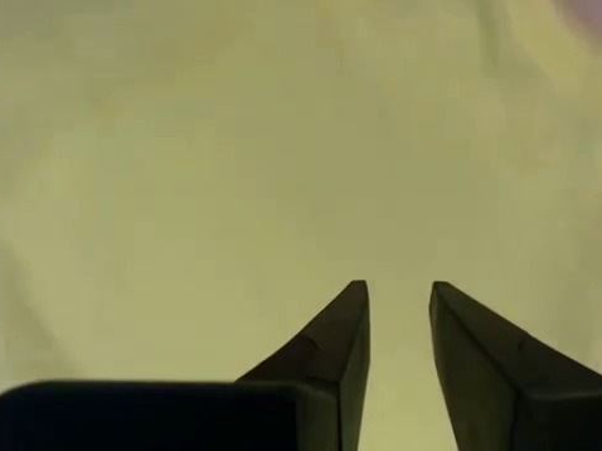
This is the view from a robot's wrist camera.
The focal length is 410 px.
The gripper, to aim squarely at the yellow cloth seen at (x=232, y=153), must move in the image up.
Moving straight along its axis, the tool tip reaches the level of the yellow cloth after 3.9 inches.
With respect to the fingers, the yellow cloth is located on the left.
